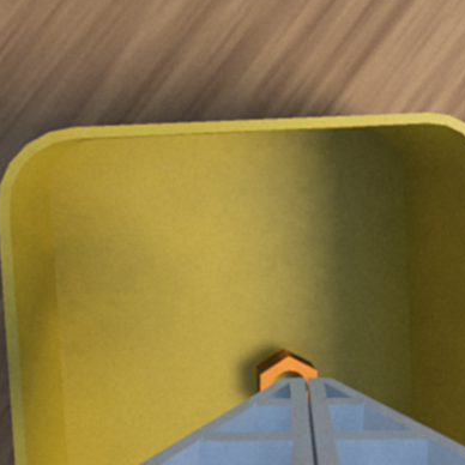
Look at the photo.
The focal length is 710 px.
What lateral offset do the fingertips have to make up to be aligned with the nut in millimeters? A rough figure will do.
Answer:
left 6
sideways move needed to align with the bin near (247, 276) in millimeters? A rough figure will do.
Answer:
left 15
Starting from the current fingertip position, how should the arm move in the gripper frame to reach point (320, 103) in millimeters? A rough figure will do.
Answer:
right 6 / up 60 / forward 67
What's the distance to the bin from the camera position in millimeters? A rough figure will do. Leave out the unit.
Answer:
205
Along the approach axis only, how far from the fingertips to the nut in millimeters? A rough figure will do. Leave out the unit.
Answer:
49
